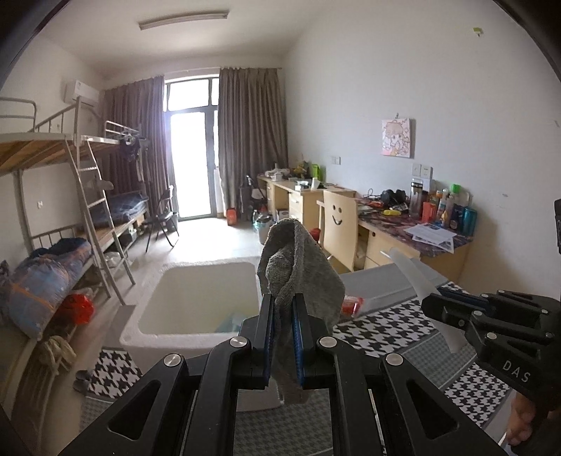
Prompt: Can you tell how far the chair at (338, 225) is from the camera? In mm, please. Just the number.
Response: 1256

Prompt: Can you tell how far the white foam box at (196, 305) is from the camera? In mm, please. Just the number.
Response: 324

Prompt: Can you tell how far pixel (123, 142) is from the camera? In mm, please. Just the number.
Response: 1924

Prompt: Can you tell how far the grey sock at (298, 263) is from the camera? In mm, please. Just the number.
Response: 122

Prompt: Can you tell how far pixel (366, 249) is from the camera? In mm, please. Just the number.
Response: 1099

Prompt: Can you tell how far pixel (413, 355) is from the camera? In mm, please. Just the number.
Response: 304

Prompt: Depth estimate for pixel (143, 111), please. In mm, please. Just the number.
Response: 2534

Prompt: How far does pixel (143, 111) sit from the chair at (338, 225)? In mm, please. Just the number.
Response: 3618

